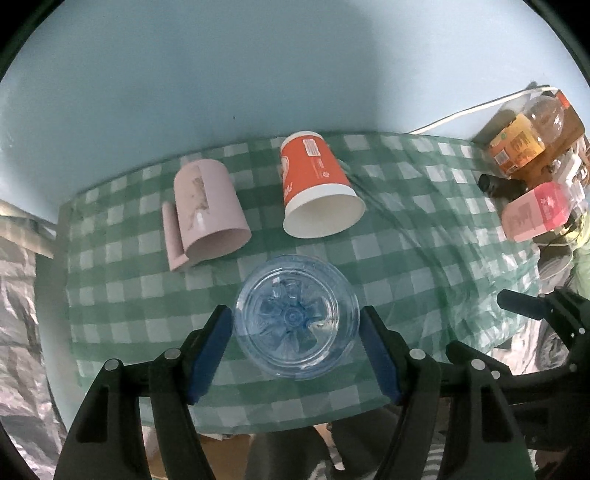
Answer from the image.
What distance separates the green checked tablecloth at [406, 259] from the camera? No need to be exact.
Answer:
Around 273 millimetres.
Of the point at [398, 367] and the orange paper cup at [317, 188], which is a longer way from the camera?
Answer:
The orange paper cup at [317, 188] is further away.
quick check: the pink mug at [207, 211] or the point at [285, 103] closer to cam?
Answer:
The pink mug at [207, 211] is closer to the camera.
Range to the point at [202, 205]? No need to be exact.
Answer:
The depth is 203 millimetres.
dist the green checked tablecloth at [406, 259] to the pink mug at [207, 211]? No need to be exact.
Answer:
My estimate is 247 millimetres.
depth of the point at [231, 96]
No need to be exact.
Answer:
Looks like 222 millimetres.
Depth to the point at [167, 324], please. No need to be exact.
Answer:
240 millimetres, roughly.
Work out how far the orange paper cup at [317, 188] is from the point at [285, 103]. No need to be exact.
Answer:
approx 146 millimetres
